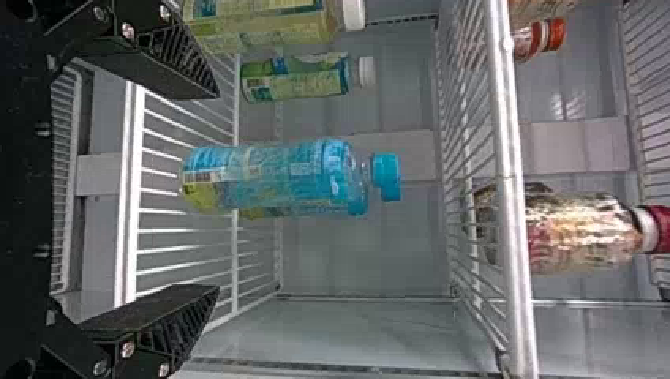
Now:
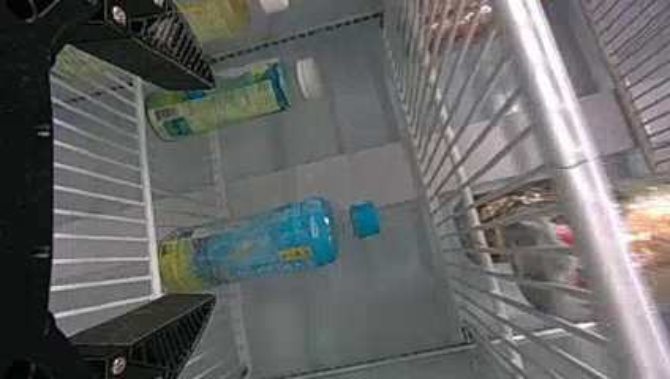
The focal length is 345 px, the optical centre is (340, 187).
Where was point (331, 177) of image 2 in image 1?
[369, 150]
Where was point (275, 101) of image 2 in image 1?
[339, 87]
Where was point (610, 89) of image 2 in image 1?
[624, 115]
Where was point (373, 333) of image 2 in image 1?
[380, 278]
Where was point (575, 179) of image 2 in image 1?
[507, 185]
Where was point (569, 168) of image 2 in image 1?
[505, 178]
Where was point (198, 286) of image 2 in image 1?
[262, 214]
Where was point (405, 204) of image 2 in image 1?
[425, 182]
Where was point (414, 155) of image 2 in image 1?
[440, 144]
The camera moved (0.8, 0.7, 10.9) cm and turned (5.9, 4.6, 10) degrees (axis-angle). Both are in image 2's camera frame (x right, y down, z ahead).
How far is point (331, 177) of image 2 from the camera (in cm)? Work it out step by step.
Same point in image 1: (369, 150)
Lens distortion: small
With the camera's turn undone = (369, 150) rotated by (-5.9, -4.6, -10) degrees = (338, 184)
Shift in x = 338 − 331 = 7 px, too small to triangulate
Depth by eye ≈ 48.5 cm
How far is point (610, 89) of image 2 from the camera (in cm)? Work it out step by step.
Same point in image 1: (624, 115)
Lens distortion: small
With the camera's turn undone = (624, 115) rotated by (-5.9, -4.6, -10) degrees = (563, 112)
Shift in x = 563 − 610 = -47 px
Pixels from centre = 563 − 340 = 223 px
Depth = (focal length × move right − pixels from centre × move ahead) ÷ shift = (345 × 0.8 − 223 × 10.9) ÷ (-47) = (276 − 2430.7) ÷ (-47) = -2154.7 ÷ (-47) = 45.8 cm
